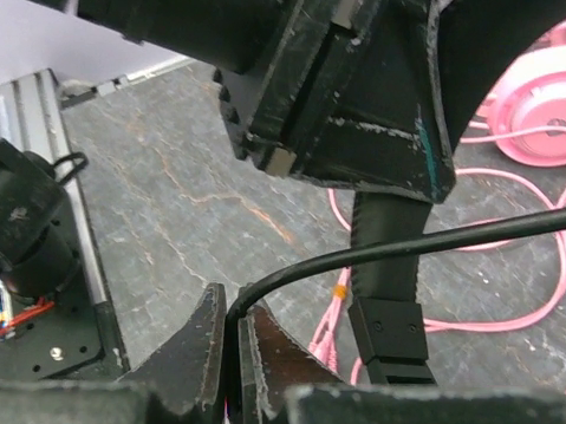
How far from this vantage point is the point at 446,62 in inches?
7.00

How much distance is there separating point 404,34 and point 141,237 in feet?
1.180

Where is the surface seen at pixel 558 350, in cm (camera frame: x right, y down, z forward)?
(20.1, 10.2, 38.7)

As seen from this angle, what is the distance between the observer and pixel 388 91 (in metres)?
0.177

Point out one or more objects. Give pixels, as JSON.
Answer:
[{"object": "thin black cable", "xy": [449, 234]}]

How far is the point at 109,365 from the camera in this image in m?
0.399

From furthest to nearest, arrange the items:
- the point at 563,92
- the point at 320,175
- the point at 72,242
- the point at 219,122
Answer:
the point at 219,122 > the point at 72,242 > the point at 563,92 > the point at 320,175

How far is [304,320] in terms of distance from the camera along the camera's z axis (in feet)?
1.356

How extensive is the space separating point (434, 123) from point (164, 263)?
31.8 cm

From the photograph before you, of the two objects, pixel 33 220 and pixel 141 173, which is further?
pixel 141 173

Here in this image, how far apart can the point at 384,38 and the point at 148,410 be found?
0.501 feet

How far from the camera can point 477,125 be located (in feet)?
1.641

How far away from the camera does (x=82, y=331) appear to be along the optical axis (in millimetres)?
409

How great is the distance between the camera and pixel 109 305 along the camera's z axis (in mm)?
432

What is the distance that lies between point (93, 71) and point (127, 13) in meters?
0.578

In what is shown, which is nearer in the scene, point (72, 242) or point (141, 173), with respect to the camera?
point (72, 242)

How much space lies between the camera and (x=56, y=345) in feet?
1.321

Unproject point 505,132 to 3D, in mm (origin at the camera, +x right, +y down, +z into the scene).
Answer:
(191, -68, 462)
